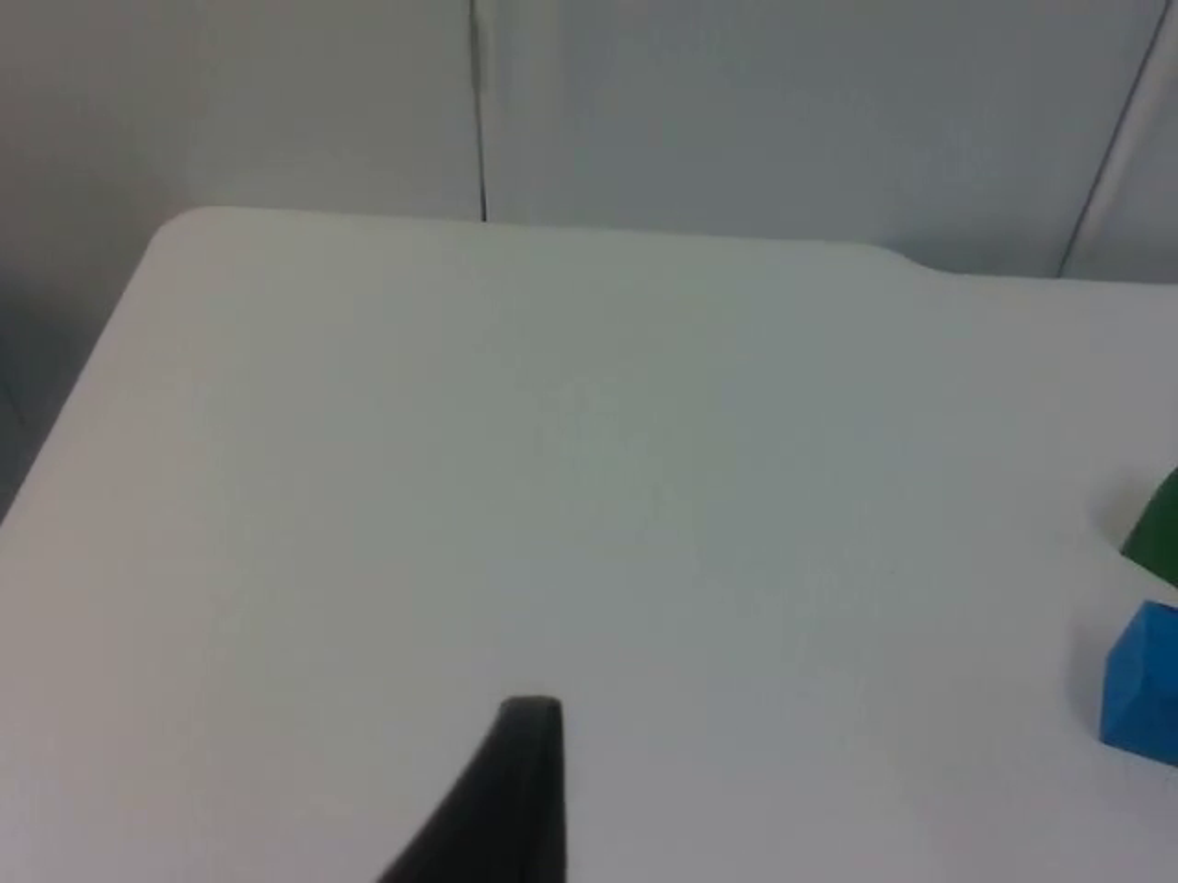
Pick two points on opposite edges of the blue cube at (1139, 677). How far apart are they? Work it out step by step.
Real size ≈ 6.3 cm
Endpoints: (1139, 611), (1139, 753)
Size in the image = 753 - 611 = 142 px
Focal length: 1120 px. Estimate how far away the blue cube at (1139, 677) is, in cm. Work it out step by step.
Distance from the camera = focal length * real size / size in the image = 1120 * 6.3 / 142 = 49.7 cm
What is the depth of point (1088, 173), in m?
0.72
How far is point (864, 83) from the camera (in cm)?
68.2
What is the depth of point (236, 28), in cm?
67.0
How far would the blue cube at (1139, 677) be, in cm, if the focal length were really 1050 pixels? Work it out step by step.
Distance from the camera = focal length * real size / size in the image = 1050 * 6.3 / 142 = 46.6 cm
